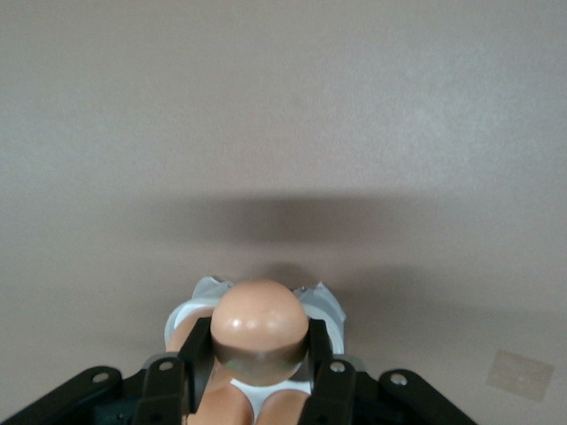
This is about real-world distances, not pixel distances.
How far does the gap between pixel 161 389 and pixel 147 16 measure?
0.693ft

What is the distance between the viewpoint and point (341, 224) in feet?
0.660

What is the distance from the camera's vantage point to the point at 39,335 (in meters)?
0.259

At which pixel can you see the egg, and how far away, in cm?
(259, 329), 13.3 cm

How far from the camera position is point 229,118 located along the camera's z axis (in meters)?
0.207

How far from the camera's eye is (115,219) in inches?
9.16

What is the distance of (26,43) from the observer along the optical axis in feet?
0.758

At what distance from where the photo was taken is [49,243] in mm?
247

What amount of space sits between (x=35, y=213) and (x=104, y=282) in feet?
0.239

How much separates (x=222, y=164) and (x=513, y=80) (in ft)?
0.539

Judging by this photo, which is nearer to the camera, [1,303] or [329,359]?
[329,359]

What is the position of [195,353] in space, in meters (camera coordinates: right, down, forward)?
(-0.034, 0.052, 0.128)

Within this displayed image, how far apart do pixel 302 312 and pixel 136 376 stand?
0.066 meters

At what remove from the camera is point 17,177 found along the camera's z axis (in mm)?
246

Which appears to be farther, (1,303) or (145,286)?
(1,303)

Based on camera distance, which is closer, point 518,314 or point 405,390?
point 405,390

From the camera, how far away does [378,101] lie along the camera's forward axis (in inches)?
7.42

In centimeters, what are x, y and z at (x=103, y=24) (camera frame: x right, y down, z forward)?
(-11.7, -12.2, 21.8)
